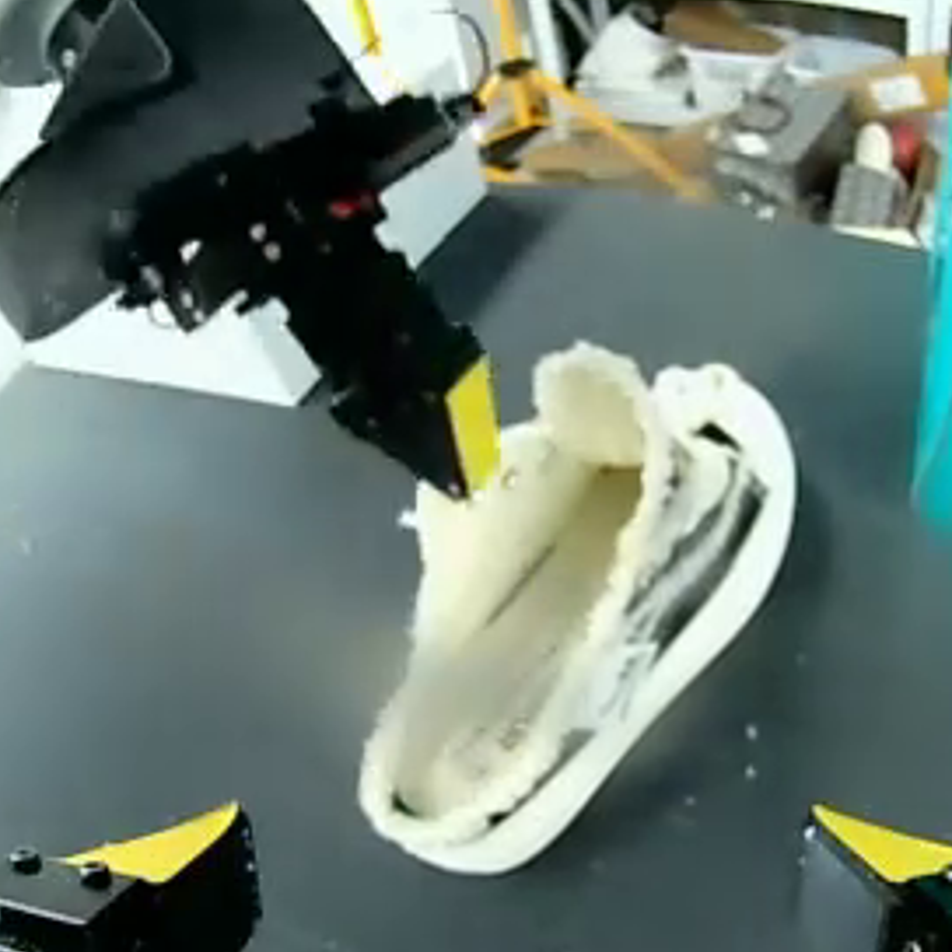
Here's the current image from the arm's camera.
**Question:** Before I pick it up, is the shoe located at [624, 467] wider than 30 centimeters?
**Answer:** No

